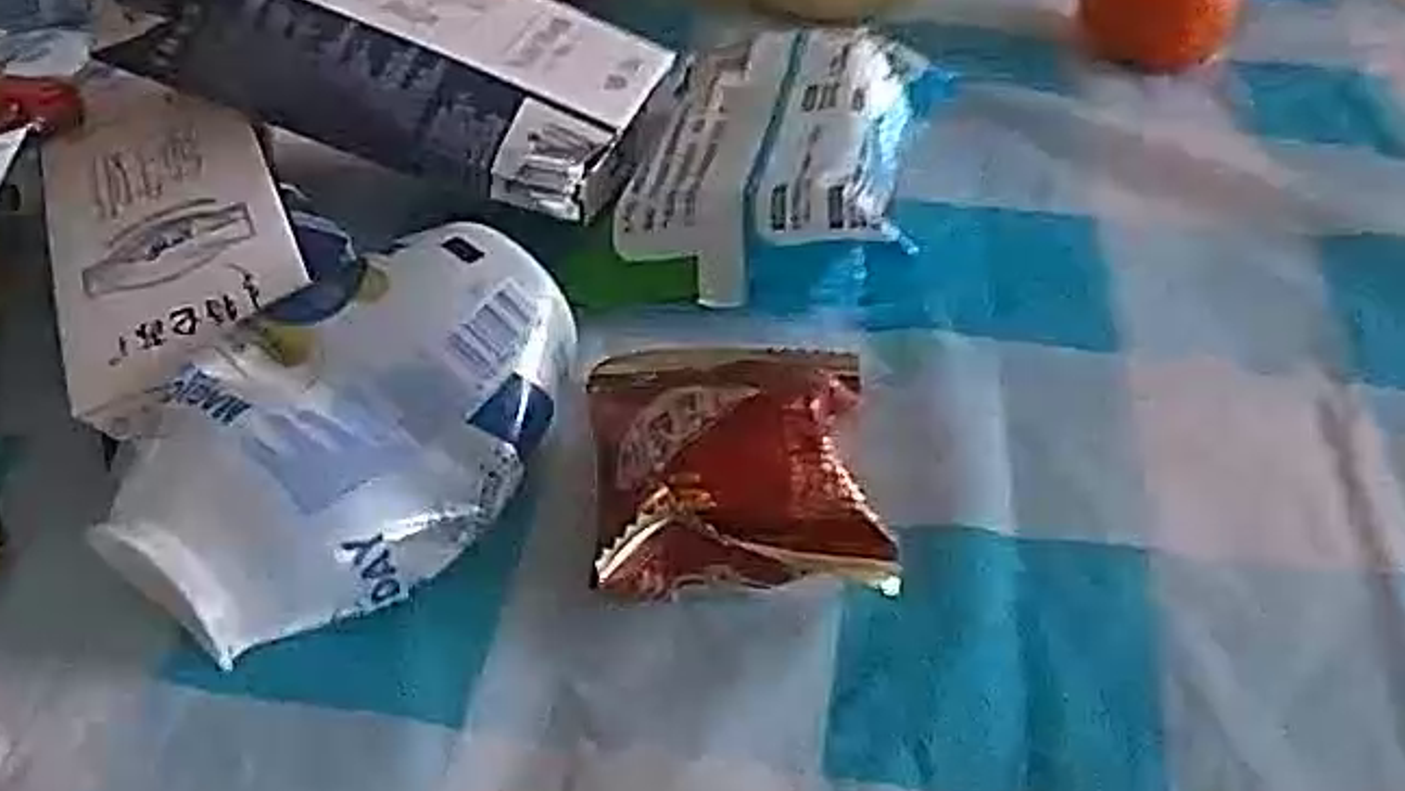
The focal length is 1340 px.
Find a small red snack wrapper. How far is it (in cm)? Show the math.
Pixel: (726, 483)
Edges: (600, 475), (850, 469)
Size in the image = √((850 − 600)² + (475 − 469)²) = 250 px
Physical size ≈ 4.2 cm
Depth = focal length × physical size ÷ size in the image = 1340 × 4.2 ÷ 250 = 22.5 cm
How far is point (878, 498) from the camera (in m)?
0.235
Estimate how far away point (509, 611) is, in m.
0.223
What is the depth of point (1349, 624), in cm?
20.1
